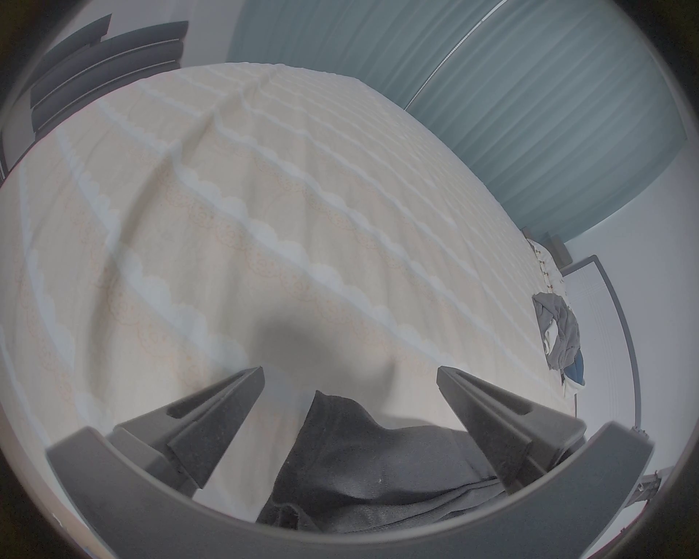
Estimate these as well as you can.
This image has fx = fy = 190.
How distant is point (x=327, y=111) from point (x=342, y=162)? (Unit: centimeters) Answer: My estimate is 17.6 centimeters.
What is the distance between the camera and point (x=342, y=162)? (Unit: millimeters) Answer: 213 millimeters.
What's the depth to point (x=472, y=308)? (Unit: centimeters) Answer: I'd say 22.1 centimeters.
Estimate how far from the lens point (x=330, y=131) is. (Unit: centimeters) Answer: Depth: 24.0 centimeters.
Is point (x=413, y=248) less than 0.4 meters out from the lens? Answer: yes
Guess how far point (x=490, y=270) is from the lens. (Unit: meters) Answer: About 0.310 meters.
